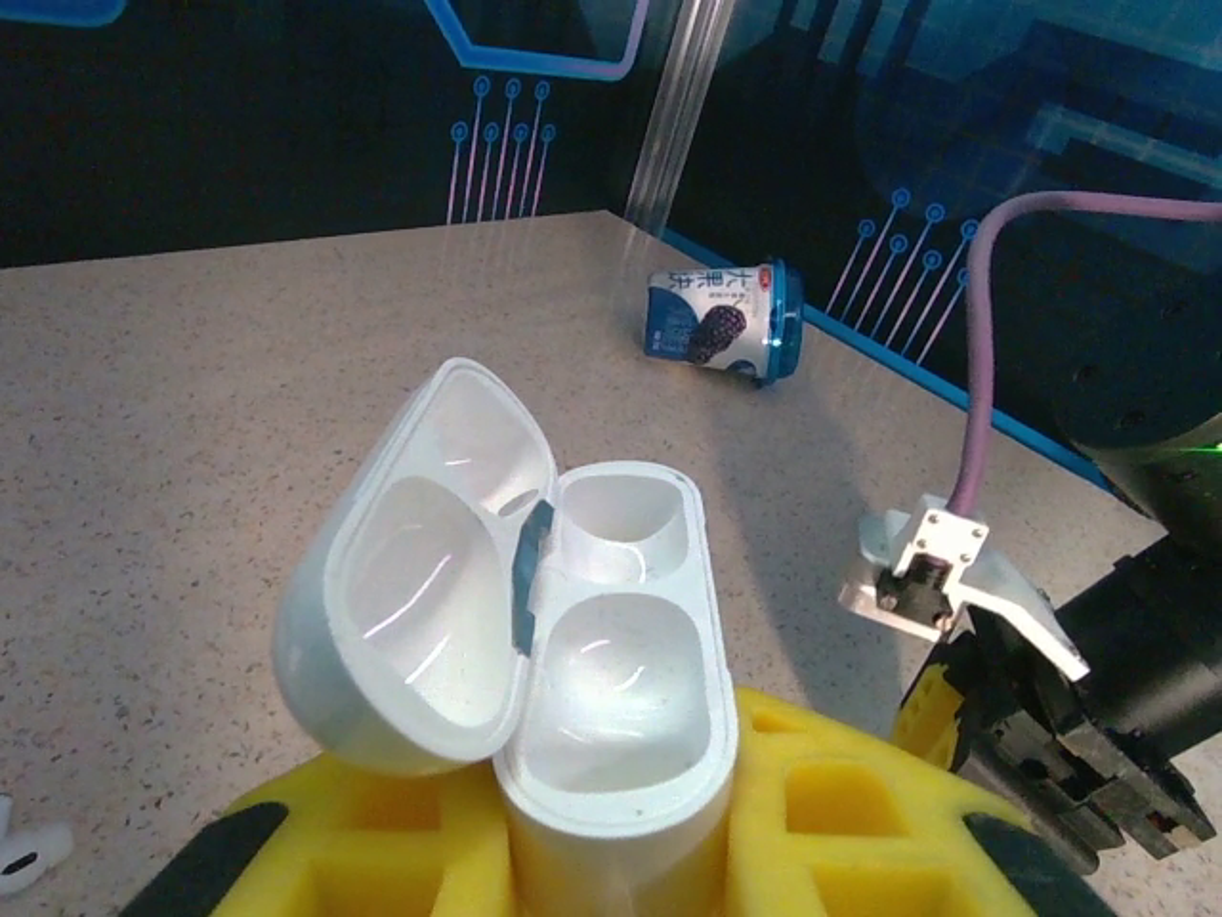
[request] In actual dimensions, is the lid located at (401, 640) or the blue can located at (732, 319) shorter in length?
[reply] the lid
[request] Moving the blue can located at (732, 319) horizontally to reach the lid located at (401, 640): right or left?
[reply] left
[request] On screen, relative to the blue can located at (732, 319), is the lid located at (401, 640) up or down?
[reply] down
[request] Toward the blue can located at (732, 319): does the lid located at (401, 640) go closer to the camera or farther from the camera?
[reply] farther
